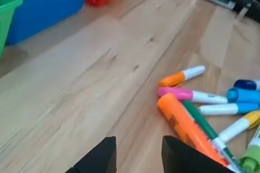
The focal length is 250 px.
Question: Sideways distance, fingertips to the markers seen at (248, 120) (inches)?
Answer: Close to 5.0 in to the right.

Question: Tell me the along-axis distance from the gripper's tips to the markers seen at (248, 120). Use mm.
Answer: I'd say 141 mm.

